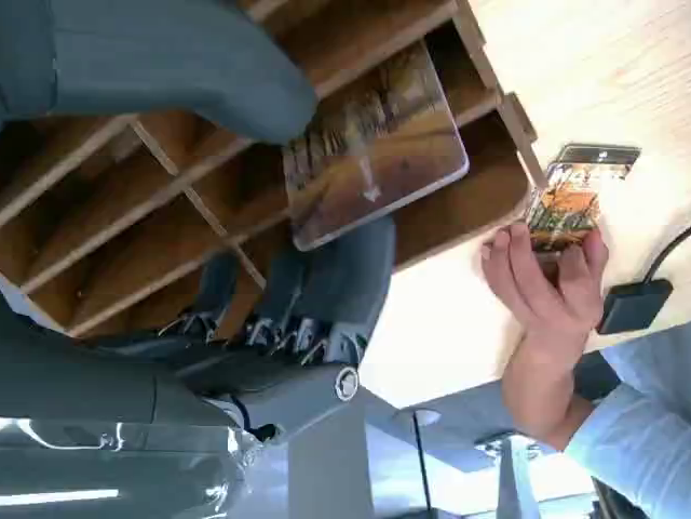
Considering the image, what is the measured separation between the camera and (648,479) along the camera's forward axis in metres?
0.455

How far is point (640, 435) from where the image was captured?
46.3 cm

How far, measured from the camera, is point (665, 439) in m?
0.459

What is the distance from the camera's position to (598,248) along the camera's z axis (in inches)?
14.08

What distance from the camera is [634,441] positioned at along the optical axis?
0.462 m
